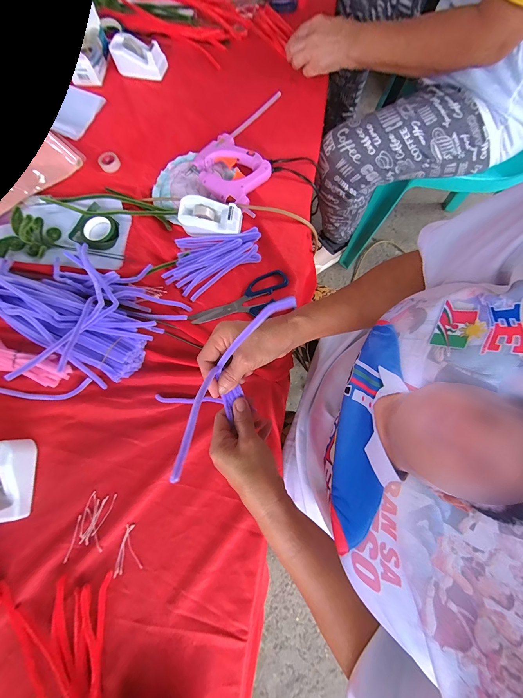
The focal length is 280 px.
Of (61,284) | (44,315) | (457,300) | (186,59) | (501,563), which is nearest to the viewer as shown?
(501,563)

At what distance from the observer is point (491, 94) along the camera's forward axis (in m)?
0.52

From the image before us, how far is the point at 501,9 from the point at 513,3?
1.3cm

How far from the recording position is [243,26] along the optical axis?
2.173ft

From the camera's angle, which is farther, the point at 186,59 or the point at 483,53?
the point at 186,59

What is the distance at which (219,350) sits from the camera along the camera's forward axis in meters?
0.31

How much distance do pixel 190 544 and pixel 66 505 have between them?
0.18 meters

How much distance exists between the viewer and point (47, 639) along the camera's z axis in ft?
1.12

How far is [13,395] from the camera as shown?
417 mm

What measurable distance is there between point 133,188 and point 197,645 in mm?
714

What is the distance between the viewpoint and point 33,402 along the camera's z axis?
1.354 ft

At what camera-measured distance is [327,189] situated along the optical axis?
0.62 meters

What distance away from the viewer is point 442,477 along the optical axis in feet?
0.51

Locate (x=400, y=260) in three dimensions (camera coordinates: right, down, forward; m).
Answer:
(0.157, -0.100, 0.313)

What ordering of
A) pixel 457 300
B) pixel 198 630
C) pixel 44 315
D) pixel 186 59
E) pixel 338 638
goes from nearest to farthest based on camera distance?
1. pixel 457 300
2. pixel 338 638
3. pixel 198 630
4. pixel 44 315
5. pixel 186 59

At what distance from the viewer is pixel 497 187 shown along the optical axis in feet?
2.17

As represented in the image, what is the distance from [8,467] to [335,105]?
4.399 ft

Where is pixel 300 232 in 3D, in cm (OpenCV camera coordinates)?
(7.4, -21.9, 51.7)

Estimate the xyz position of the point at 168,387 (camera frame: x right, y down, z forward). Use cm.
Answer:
(-14.3, 5.9, 42.3)

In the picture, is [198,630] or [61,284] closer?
[198,630]

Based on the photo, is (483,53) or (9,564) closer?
(9,564)

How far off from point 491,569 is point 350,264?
3.492 feet

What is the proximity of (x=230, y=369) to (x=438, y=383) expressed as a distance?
199 mm
